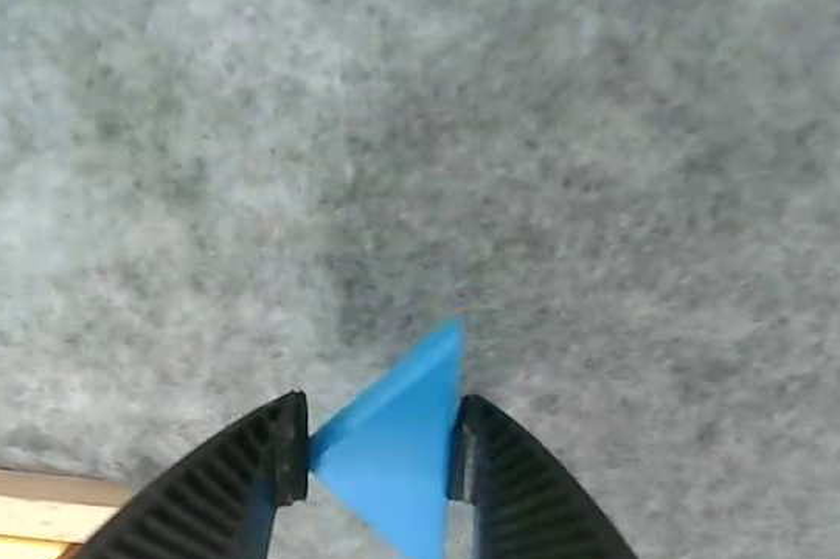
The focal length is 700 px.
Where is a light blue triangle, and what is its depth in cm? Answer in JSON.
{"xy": [381, 455], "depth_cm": 12.3}
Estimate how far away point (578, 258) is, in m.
0.132
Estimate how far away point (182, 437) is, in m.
0.147
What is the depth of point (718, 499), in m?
0.148
